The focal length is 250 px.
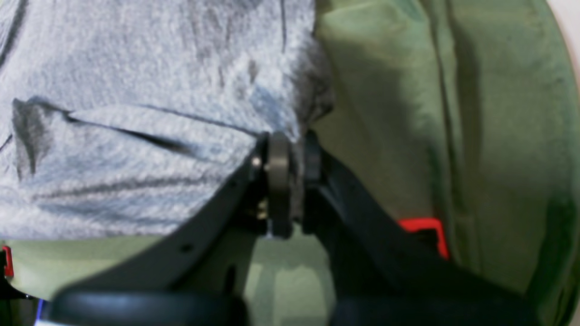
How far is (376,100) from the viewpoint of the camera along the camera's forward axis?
12.7 centimetres

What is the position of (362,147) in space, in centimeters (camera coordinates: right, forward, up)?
(3.7, 13.0, 0.8)

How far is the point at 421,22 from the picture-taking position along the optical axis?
4.77 inches

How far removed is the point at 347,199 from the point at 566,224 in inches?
4.09

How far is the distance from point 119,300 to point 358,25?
14.6 centimetres

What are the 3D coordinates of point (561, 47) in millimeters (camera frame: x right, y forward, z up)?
(116, 104, 50)

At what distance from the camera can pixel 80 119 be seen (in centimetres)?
17.5

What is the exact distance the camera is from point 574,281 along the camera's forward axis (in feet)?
0.331

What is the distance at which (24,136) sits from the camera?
0.589 feet

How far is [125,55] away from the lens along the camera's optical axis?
16.4cm

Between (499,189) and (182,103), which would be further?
(182,103)

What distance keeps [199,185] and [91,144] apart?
3.49 inches

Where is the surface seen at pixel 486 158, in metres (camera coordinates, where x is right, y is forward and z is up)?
(0.089, 0.113, 0.002)

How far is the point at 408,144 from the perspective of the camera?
12.3cm

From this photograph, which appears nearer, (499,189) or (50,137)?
(499,189)

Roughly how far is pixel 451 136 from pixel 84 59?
236 mm

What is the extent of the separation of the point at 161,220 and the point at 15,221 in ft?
0.425

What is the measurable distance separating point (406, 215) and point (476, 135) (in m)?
0.049

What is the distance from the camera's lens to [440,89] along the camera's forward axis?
118mm

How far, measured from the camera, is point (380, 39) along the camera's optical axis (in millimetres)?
128
